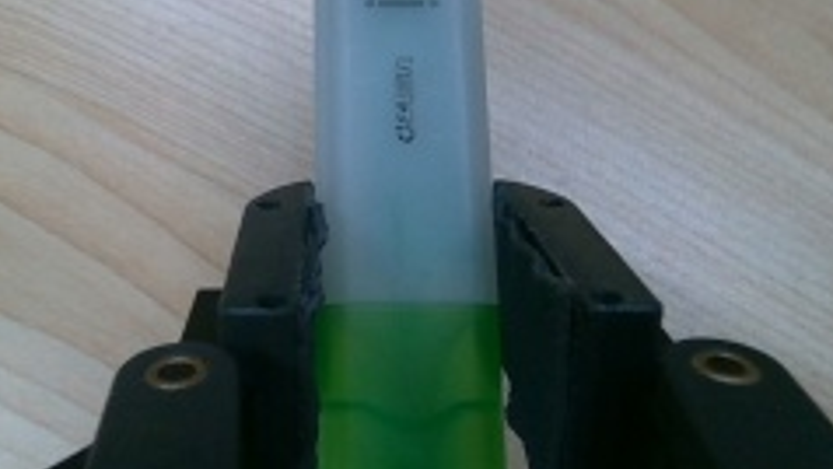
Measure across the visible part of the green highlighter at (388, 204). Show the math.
True span ≈ 1.8 cm
Edge pixels: (323, 204), (488, 204)
Span in the image = 488 - 323 = 165 px
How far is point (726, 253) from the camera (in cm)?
15.2
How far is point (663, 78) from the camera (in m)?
0.164
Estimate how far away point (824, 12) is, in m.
0.169
